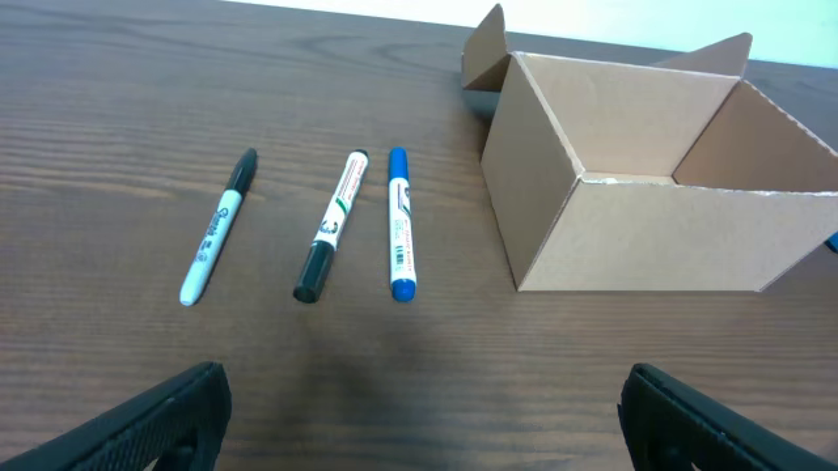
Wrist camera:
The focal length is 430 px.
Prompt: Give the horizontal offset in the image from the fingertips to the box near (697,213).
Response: right 0.150 metres

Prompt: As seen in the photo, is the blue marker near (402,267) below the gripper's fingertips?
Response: no

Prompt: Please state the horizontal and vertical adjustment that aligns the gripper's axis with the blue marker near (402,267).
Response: left 0.011 metres and down 0.060 metres

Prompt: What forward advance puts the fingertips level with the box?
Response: 0.141 metres

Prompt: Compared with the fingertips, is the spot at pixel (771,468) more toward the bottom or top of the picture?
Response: bottom

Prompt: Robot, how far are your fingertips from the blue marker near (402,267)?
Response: 0.168 metres

